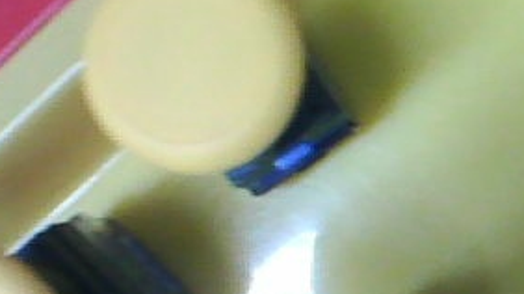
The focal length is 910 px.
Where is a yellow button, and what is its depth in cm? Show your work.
Position in the image: (192, 51)
Opposite edges: (98, 15), (292, 112)
Apparent span = sqrt((292 - 98)^2 + (112 - 15)^2) = 217 px
Real span: about 3.7 cm
Distance = focal length * real span / apparent span = 910 * 3.7 / 217 = 15.5 cm
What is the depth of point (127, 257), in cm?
21.0
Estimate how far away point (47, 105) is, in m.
0.207
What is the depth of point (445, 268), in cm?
21.7
